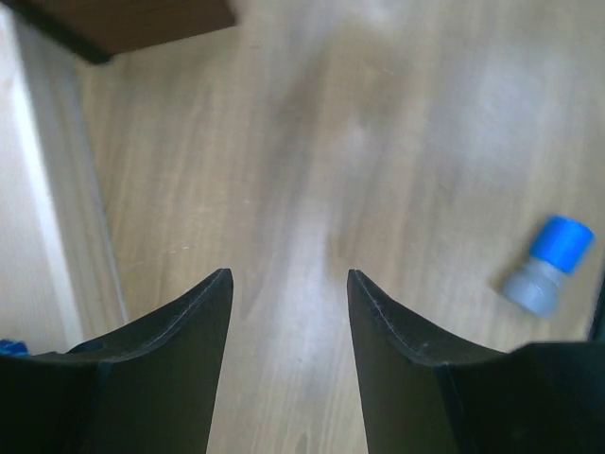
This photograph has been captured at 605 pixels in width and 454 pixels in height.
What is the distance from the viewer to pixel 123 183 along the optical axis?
1.065 feet

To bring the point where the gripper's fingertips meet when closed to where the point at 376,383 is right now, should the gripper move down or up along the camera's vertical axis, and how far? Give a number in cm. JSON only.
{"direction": "down", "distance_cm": 1.9}

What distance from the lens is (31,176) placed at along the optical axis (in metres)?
0.281

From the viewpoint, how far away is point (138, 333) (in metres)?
0.083

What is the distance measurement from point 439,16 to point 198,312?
0.276m

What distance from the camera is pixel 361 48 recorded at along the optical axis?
280 millimetres

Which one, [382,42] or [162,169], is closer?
[382,42]

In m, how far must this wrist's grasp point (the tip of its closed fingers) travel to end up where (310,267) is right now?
0.144

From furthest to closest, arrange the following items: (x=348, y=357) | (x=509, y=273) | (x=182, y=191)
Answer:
(x=182, y=191)
(x=348, y=357)
(x=509, y=273)

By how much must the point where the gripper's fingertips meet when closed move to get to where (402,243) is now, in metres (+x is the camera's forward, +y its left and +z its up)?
(0.129, -0.079, 0.010)

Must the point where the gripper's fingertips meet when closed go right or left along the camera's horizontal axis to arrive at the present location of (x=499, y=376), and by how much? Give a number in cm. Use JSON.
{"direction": "right", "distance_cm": 2.8}

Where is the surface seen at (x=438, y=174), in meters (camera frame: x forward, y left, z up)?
(0.272, -0.098, 0.042)

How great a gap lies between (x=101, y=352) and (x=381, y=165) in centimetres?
24.3

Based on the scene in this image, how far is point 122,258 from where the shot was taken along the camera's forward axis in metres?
0.327

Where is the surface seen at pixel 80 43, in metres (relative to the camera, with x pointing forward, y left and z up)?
(0.289, 0.177, 0.149)

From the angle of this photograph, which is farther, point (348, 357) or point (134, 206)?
point (134, 206)

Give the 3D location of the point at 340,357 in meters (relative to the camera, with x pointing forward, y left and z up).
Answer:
(0.290, -0.028, -0.099)

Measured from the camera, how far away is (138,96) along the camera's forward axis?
1.047ft

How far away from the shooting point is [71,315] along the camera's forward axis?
0.278 meters

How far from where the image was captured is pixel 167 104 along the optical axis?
1.029 ft

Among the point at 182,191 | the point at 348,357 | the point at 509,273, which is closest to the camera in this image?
the point at 509,273

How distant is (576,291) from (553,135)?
4.34 inches

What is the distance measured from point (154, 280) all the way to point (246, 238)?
9.2 cm

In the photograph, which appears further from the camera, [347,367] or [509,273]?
[347,367]

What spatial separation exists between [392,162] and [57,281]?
270 millimetres

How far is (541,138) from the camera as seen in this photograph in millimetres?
257

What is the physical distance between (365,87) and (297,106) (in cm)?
5.4
